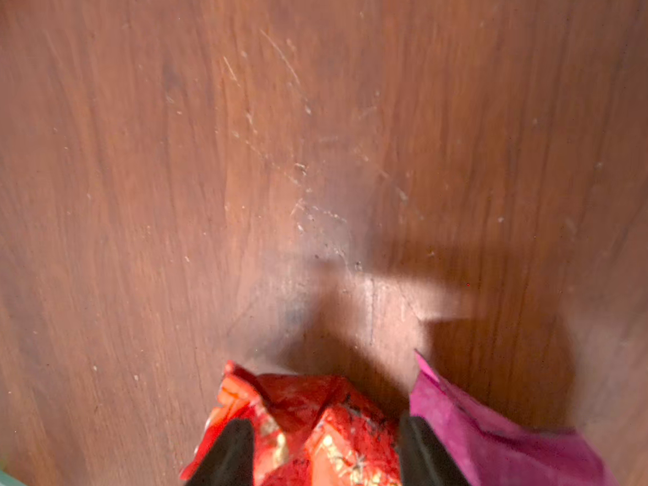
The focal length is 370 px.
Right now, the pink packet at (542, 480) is 4.7 cm from the gripper tips.
